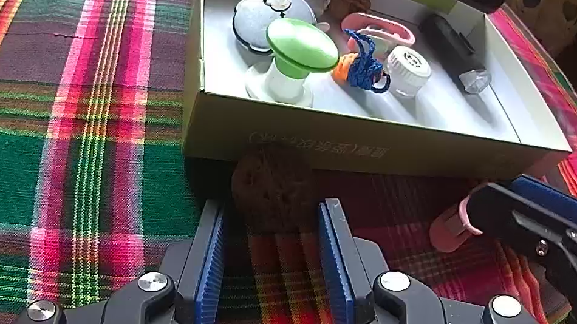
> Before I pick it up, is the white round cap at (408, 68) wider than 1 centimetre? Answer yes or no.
Yes
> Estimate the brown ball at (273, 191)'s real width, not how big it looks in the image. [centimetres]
2.8
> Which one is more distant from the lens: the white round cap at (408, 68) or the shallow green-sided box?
white round cap
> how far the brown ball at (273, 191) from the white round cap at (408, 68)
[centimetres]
11.9
